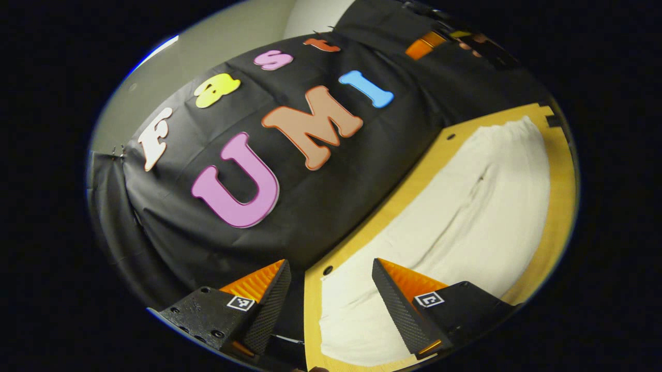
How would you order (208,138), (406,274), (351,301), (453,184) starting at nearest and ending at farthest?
(406,274) < (351,301) < (453,184) < (208,138)

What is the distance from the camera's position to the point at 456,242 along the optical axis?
262 millimetres

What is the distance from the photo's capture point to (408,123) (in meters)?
0.73

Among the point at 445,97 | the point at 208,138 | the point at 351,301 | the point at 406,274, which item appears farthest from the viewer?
the point at 445,97

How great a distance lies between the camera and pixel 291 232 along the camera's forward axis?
0.58m

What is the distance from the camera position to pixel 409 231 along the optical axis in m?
0.42

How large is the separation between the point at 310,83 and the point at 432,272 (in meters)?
0.88

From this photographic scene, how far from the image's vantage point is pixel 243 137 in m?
0.50

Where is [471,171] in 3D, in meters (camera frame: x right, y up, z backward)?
(0.459, 0.062, -0.386)

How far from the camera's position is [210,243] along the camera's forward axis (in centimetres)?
47.9

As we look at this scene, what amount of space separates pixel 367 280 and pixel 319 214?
32.8cm

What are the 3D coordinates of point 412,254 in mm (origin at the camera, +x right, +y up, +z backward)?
(203, -184, -342)

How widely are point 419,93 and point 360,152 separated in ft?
2.11

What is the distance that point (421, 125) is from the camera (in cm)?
76.1

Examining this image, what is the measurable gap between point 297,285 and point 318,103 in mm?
897

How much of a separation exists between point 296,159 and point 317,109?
0.26m

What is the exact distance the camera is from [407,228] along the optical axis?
0.44m

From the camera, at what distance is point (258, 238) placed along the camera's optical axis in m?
0.54

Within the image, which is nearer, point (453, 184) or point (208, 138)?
point (453, 184)

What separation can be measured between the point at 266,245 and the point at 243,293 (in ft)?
1.77

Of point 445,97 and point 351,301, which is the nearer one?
point 351,301

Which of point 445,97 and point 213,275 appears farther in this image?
point 445,97

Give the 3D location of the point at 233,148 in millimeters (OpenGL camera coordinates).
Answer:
(-341, 164, -500)
